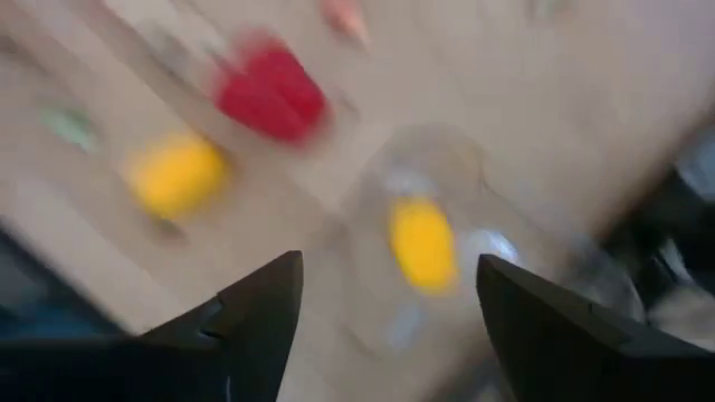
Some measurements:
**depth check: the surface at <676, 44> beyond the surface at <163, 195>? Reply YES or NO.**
YES.

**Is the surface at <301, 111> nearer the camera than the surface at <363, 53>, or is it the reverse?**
Closer: the surface at <301, 111>

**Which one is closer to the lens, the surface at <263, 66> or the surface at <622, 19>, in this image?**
Looks like the surface at <263, 66>.

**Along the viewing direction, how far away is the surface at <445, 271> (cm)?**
26.2 centimetres from the camera.

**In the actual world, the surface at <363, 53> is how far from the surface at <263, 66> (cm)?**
Around 9.0 centimetres.

